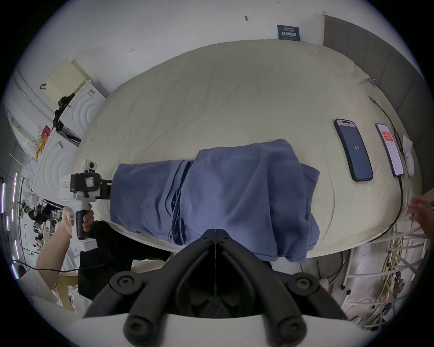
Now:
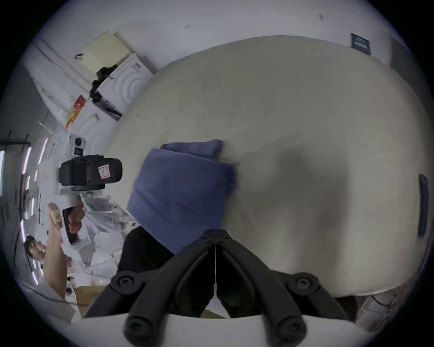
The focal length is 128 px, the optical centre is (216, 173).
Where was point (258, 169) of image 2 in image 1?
[145, 159]
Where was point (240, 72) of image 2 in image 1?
[154, 94]
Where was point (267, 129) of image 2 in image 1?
[154, 133]
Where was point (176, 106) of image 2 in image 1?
[113, 128]
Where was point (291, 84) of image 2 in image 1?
[181, 93]
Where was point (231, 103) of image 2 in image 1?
[141, 121]
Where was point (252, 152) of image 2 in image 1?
[144, 149]
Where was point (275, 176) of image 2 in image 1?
[152, 160]
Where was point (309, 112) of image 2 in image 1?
[183, 111]
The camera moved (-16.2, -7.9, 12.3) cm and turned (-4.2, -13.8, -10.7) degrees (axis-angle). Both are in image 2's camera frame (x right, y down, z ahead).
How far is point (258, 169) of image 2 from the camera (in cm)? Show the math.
Same point in image 1: (145, 159)
Lens distortion: too large to triangulate
Estimated depth ≈ 20.0 cm
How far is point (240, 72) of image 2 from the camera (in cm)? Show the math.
Same point in image 1: (154, 94)
Lens distortion: too large to triangulate
Estimated depth ≈ 32.0 cm
